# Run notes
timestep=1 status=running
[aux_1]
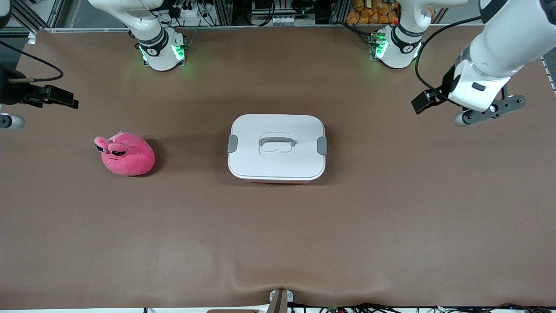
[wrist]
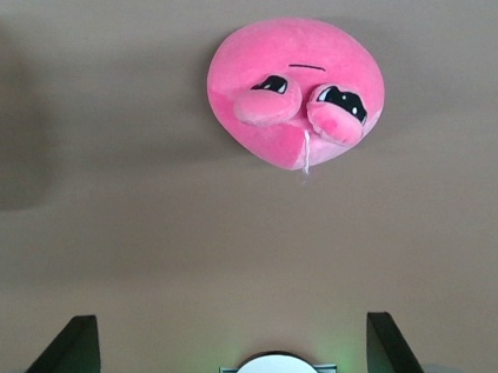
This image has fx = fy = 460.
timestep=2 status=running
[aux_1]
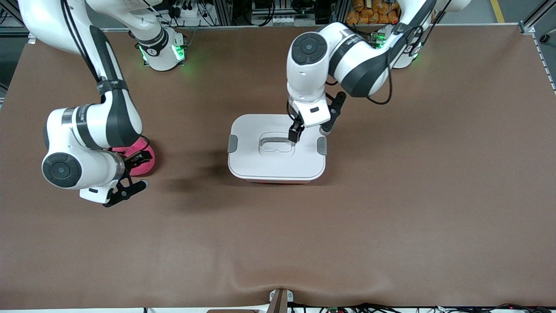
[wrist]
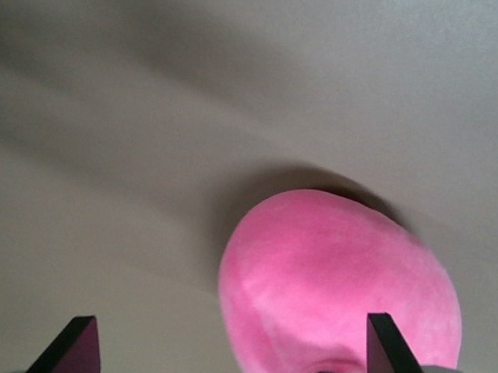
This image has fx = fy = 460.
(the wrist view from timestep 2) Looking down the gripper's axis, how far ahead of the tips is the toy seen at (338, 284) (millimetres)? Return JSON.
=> {"value_mm": 92}
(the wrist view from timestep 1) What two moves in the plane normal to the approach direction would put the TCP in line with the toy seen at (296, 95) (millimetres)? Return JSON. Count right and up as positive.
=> {"right_mm": 41, "up_mm": 84}
